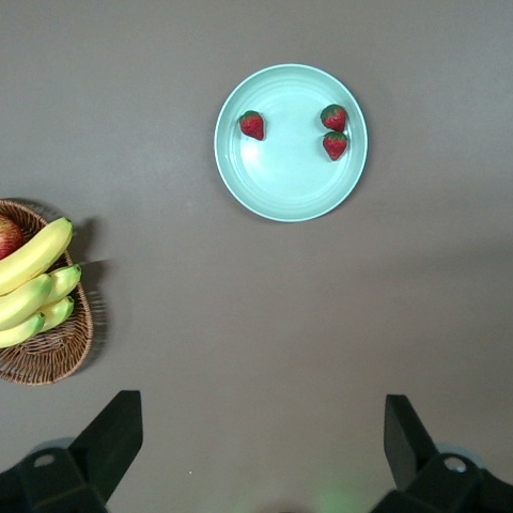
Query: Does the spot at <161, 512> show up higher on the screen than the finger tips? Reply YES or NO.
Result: NO.
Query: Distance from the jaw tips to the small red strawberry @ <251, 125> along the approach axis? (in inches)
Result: 15 inches more.
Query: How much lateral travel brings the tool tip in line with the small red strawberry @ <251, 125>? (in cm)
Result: I'd say 4 centimeters left.
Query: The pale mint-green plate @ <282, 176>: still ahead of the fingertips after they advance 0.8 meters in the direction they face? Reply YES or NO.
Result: NO
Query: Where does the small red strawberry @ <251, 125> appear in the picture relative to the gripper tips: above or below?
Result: The small red strawberry @ <251, 125> appears above the gripper tips in the picture.
